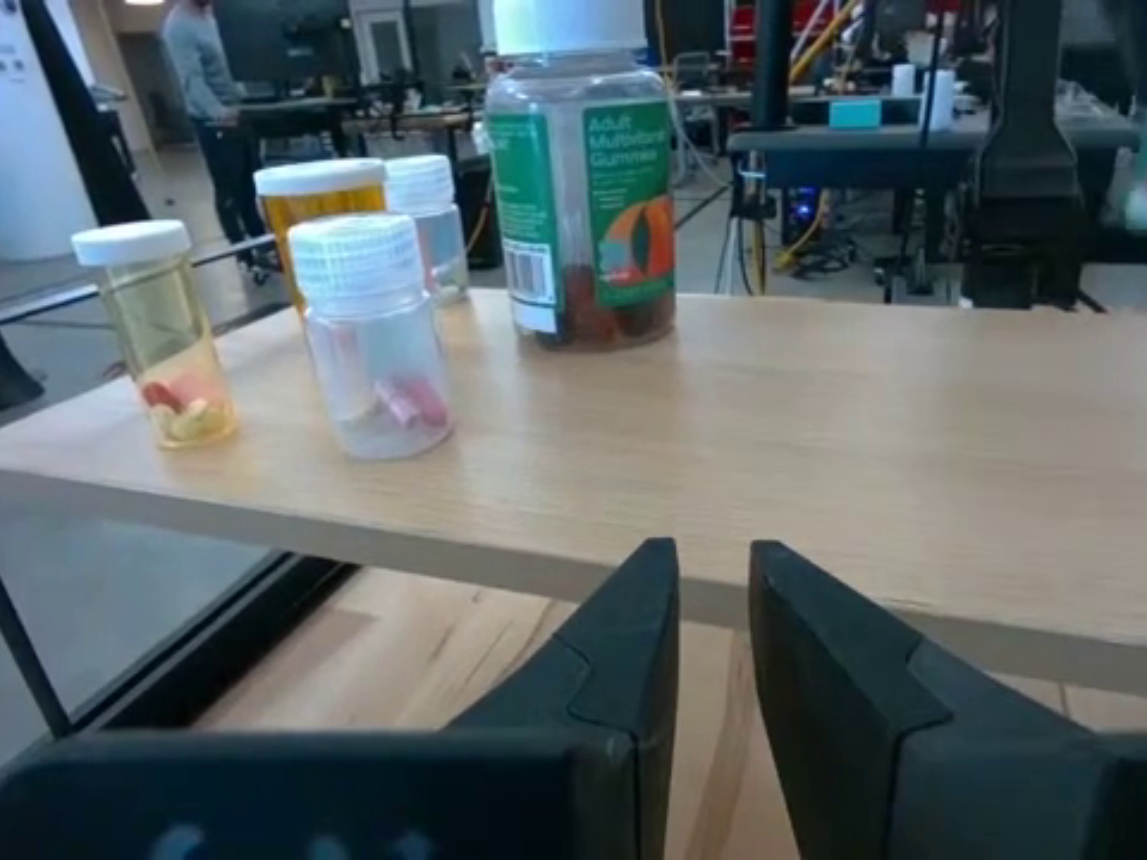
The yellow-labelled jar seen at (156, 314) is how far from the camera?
Around 0.213 m.

